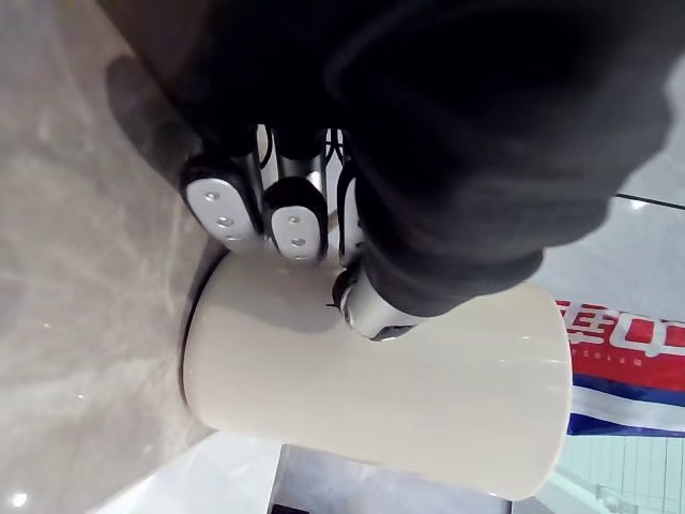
Input: what depth is the spot at pixel (x=55, y=300) at
(Unit: millimeters)
Output: Roughly 80 mm from the viewpoint.
Input: From this vantage point, how far off is the spot at pixel (x=424, y=317) (millimeters)?
Output: Depth: 94 mm.
Input: Estimate depth: the spot at pixel (x=400, y=443). (Unit: millimeters)
Output: I'd say 127 mm.
